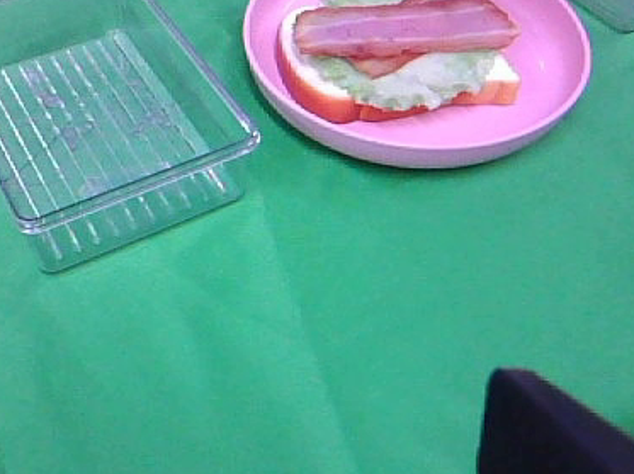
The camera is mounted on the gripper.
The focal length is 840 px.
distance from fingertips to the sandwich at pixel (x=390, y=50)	16 inches
